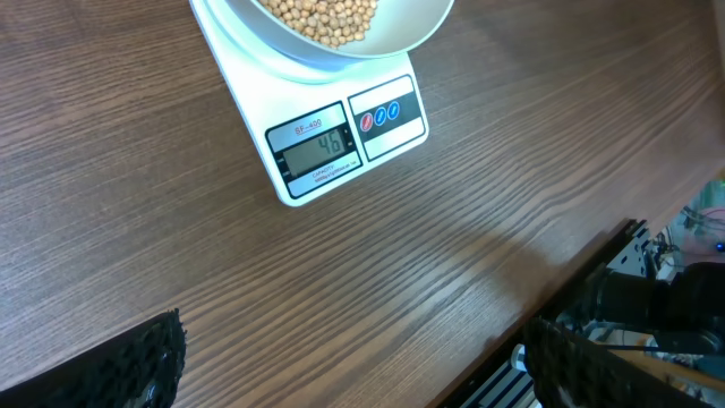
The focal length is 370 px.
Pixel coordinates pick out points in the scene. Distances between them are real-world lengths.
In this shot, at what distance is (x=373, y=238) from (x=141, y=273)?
17.9cm

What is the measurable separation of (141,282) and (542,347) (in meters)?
0.244

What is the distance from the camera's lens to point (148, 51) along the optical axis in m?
0.241

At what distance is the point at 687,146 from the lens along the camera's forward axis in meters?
0.618

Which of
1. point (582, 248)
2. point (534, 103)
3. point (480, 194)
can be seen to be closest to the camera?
point (480, 194)

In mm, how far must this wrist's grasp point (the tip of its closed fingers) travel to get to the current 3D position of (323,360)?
236

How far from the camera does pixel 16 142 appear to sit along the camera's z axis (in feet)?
0.691

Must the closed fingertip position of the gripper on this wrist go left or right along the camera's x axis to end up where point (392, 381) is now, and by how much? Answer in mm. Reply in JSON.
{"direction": "right", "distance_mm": 28}

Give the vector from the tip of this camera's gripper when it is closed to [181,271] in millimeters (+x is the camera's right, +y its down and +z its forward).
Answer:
(-125, 12, 159)

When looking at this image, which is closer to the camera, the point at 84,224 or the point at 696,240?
the point at 84,224

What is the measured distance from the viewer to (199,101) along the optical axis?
257 mm

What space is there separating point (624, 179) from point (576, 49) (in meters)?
0.204

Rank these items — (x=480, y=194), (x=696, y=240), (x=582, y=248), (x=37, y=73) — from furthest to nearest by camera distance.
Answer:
(x=696, y=240), (x=582, y=248), (x=480, y=194), (x=37, y=73)

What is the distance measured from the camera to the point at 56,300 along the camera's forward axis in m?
0.221

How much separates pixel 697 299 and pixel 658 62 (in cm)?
40.4

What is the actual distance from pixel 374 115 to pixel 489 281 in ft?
0.739

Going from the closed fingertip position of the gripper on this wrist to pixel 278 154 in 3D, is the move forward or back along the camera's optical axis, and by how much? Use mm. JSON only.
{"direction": "forward", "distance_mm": 169}

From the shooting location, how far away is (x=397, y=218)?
1.112 ft

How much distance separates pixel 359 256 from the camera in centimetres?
32.2

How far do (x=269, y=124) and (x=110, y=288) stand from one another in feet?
0.488

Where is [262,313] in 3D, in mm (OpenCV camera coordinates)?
(-77, 83, 282)

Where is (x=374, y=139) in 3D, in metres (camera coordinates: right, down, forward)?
(0.009, -0.054, 0.306)

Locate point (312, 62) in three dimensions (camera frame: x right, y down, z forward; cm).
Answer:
(-3.3, -9.2, 23.7)

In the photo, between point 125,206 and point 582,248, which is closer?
point 125,206

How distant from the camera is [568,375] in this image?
80 millimetres

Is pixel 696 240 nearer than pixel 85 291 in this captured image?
No

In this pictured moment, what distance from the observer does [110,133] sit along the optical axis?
23.2cm
